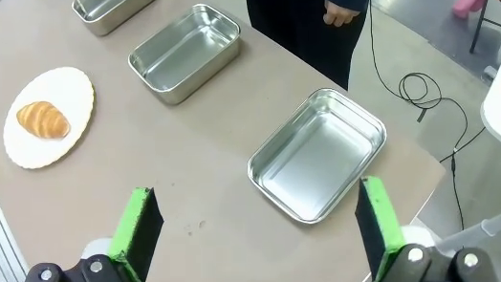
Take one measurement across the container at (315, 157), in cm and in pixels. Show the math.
Actual size ≈ 13.0 cm
Edge pixels: (284, 124), (352, 184)
Apparent size = √((352 - 284)² + (184 - 124)²) = 91 px
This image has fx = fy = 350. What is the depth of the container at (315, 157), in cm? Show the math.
Distance from the camera = focal length · actual size / apparent size = 350 · 13.0 / 91 = 50.0 cm
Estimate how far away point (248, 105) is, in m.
0.563
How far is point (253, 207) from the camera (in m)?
0.477
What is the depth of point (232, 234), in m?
0.461
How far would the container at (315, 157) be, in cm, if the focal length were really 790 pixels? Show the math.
Distance from the camera = focal length · actual size / apparent size = 790 · 13.0 / 91 = 112.9 cm
